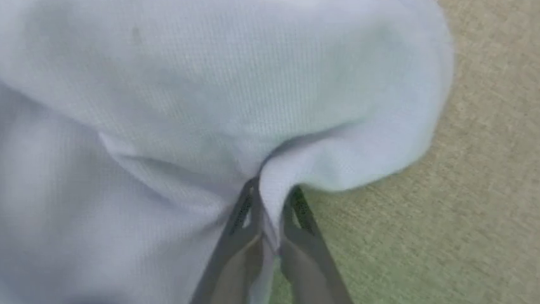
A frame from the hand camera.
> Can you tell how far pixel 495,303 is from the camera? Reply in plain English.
Pixel 495,303 is at a depth of 4.3 inches.
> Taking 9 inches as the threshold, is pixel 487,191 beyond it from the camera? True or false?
False.
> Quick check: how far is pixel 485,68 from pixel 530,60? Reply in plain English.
The vector from pixel 485,68 to pixel 530,60 has a length of 1.0 inches.
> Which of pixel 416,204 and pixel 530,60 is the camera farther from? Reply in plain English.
Ranking pixel 416,204 and pixel 530,60 by depth, the farther comes out as pixel 530,60.
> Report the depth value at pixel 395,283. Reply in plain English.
Looking through the camera, pixel 395,283 is about 4.2 inches away.
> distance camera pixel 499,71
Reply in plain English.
In this image, the depth of pixel 499,71 is roughly 5.2 inches.
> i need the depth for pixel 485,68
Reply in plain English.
The distance between the lens and pixel 485,68 is 5.2 inches.
